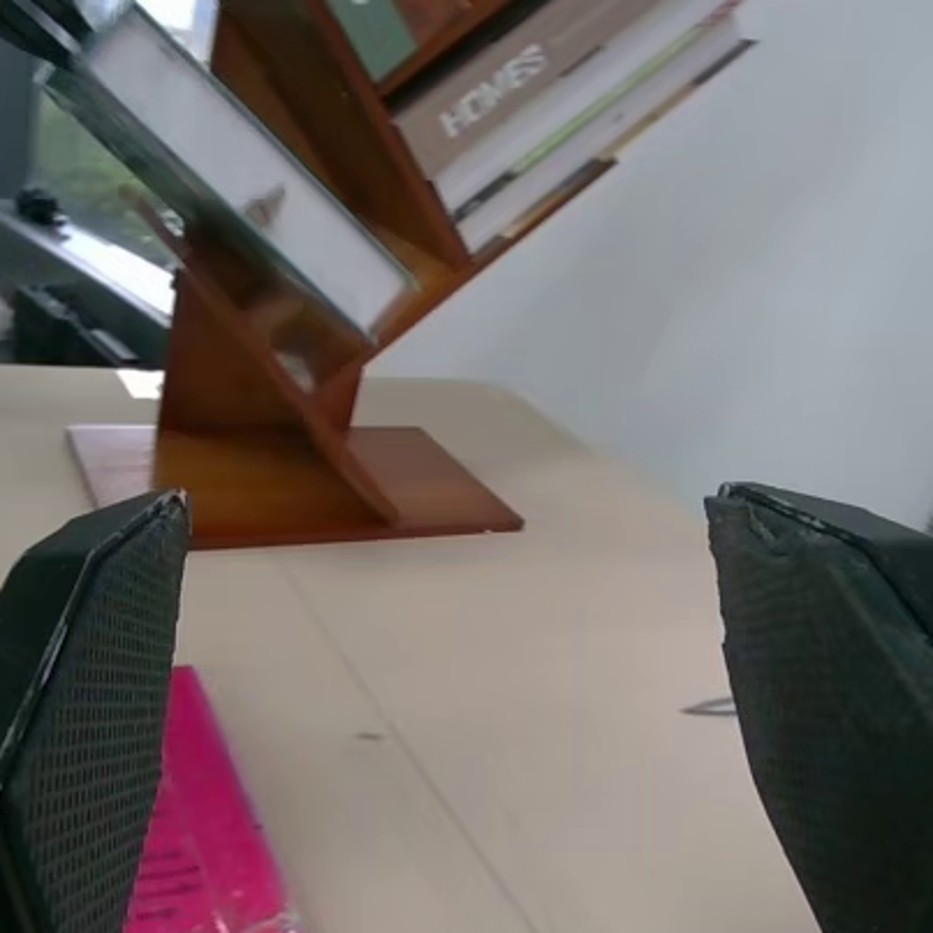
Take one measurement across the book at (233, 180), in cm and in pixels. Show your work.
Real span ≈ 18.9 cm
Edges: (87, 44), (379, 317)
Apparent span = √((379 − 87)² + (317 − 44)²) = 400 px
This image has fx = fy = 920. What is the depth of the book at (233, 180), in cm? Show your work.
Depth = focal length × real span ÷ apparent span = 920 × 18.9 ÷ 400 = 43.5 cm
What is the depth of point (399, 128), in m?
0.406
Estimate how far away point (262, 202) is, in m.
0.445
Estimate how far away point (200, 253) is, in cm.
55.4
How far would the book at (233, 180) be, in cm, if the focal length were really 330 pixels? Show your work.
Depth = focal length × real span ÷ apparent span = 330 × 18.9 ÷ 400 = 15.6 cm
